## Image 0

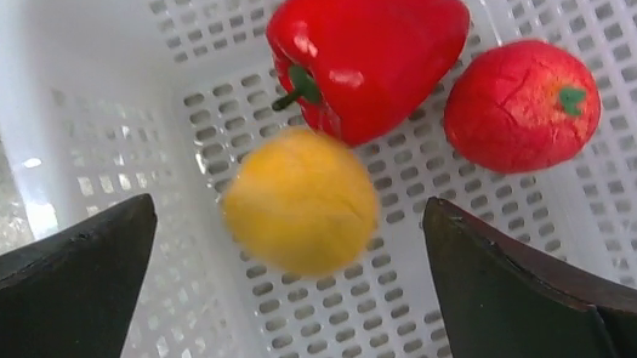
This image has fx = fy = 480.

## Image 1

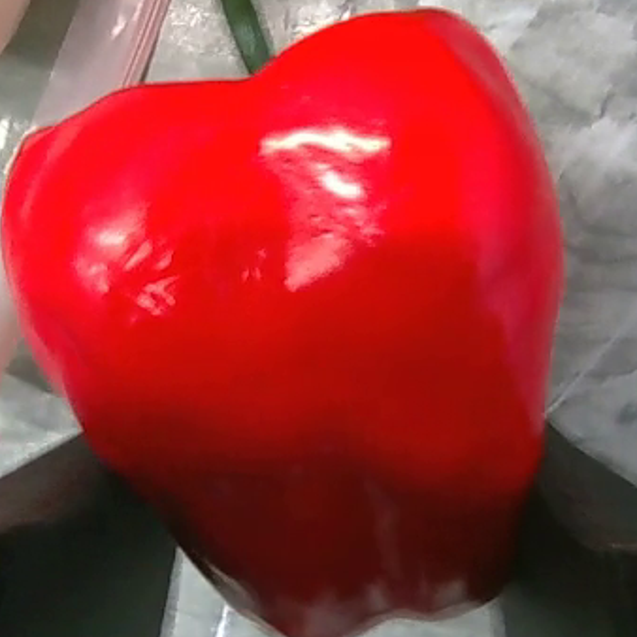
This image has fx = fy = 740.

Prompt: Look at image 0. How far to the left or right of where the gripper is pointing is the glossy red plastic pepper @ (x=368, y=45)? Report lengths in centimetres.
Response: 3.0 right

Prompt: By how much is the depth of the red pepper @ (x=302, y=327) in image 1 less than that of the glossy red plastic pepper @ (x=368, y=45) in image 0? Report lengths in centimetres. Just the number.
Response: 10.9

